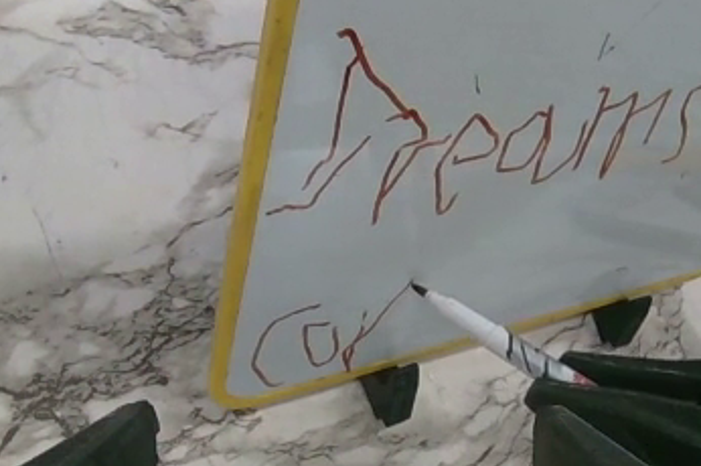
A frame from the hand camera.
Suppose the whiteboard near (556, 65) gets flicked horizontally so it crosses the whole picture before leaving. Does it go left or right? left
To drop the marker near (491, 335) out of the shot soonest, which way should the camera pan, right or left? left
If arms enter from the left and right edges of the photo and the nearer arm always does the grasp, should the right arm take the whiteboard near (556, 65)? yes
